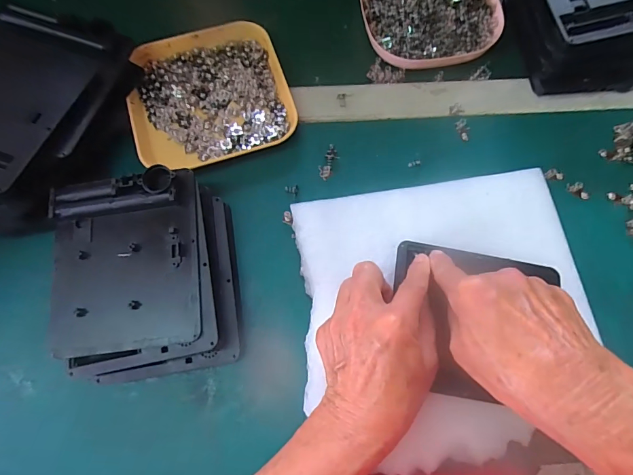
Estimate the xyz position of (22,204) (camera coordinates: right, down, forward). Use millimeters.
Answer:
(-228, -25, 308)

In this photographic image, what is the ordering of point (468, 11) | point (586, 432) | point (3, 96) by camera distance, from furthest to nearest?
point (468, 11), point (3, 96), point (586, 432)

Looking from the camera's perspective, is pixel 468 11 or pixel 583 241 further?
pixel 468 11

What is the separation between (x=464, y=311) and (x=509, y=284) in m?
0.030

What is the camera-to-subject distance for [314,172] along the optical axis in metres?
0.365

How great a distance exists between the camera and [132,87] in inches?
14.75

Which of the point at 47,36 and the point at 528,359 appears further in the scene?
the point at 47,36

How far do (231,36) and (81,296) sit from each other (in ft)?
0.919

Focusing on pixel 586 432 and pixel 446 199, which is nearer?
pixel 586 432

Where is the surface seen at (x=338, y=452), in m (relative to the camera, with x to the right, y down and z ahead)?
(0.014, 0.135, 0.250)

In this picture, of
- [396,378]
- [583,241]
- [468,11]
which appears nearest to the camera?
[396,378]

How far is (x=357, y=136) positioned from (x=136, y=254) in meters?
0.219

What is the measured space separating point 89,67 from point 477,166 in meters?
0.355

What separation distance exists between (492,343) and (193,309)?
7.78 inches

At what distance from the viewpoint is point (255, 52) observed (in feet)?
1.299

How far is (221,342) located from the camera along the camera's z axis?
12.00 inches

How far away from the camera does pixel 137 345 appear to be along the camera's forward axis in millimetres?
281

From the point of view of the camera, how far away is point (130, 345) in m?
0.281

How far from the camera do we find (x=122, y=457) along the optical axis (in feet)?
1.020

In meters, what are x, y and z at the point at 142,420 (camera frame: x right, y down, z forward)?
(-0.138, 0.145, 0.315)

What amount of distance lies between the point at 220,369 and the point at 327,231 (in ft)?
0.466

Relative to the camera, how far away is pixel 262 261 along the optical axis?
343mm

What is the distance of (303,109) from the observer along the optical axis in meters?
0.381
